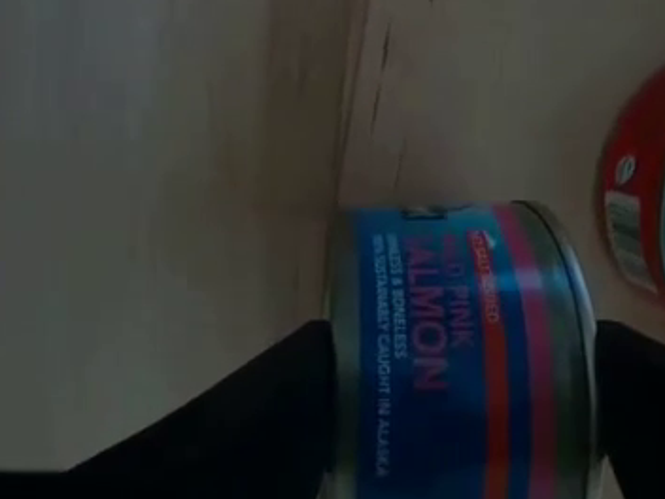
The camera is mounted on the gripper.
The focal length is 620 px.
lens-to-salmon tin at pixel (456,373) distance = 9.7 centimeters
